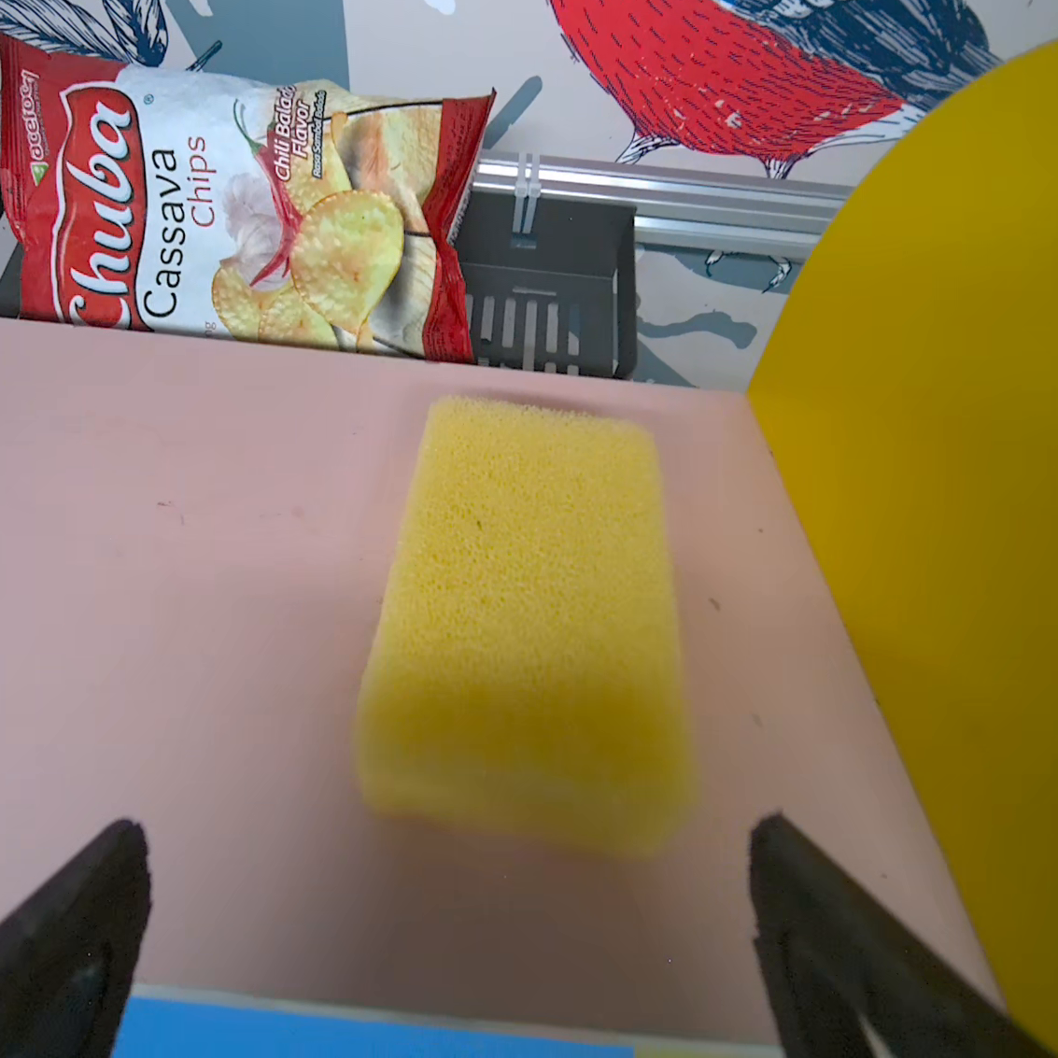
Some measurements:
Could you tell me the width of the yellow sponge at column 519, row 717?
68 mm
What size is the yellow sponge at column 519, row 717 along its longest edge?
113 mm
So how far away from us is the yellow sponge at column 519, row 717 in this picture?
130 mm
